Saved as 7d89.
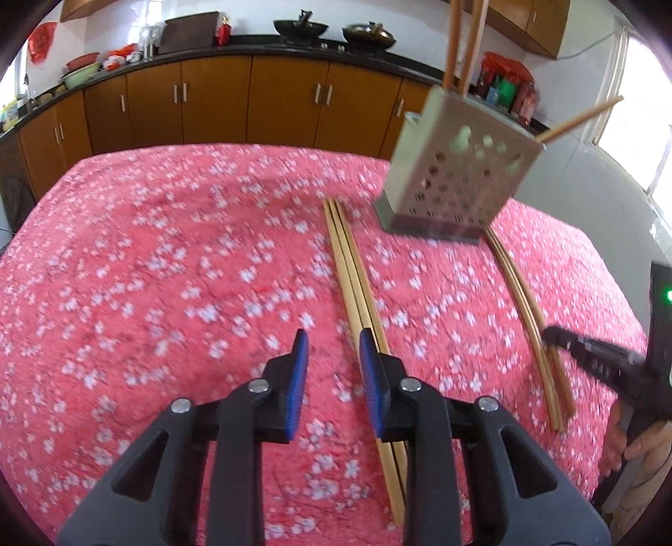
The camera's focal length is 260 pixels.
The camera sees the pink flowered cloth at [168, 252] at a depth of 17.1 centimetres.
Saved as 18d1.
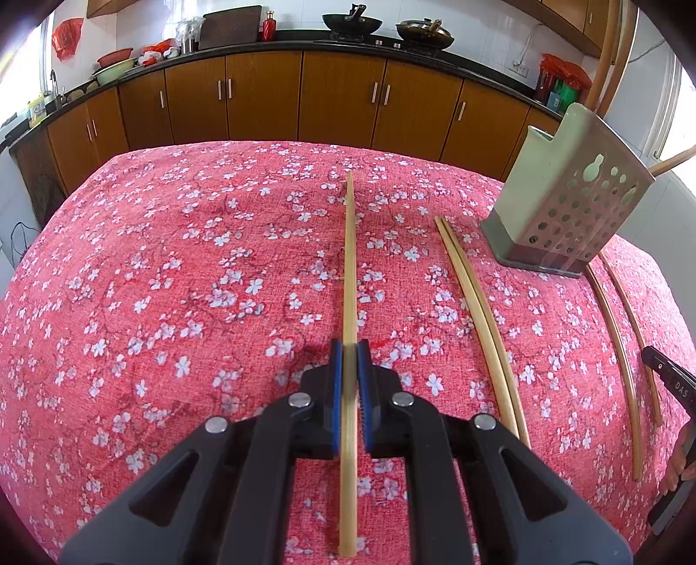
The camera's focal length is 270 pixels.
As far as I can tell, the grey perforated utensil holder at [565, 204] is 13.9 centimetres from the camera.
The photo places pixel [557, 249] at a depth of 17.4 centimetres.
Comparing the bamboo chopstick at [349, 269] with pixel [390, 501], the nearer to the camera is pixel [390, 501].
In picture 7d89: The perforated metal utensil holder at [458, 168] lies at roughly 18.6 centimetres from the camera.
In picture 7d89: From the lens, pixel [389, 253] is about 21.8 centimetres away.
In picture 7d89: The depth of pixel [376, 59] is 107.8 centimetres.
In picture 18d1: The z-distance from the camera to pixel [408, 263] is 17.3 centimetres.
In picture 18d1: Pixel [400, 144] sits 121.1 centimetres from the camera.
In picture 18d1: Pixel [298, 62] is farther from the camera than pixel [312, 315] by 74.3 centimetres.
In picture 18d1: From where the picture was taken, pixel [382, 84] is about 96.9 centimetres away.
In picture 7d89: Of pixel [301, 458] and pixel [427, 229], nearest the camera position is pixel [301, 458].
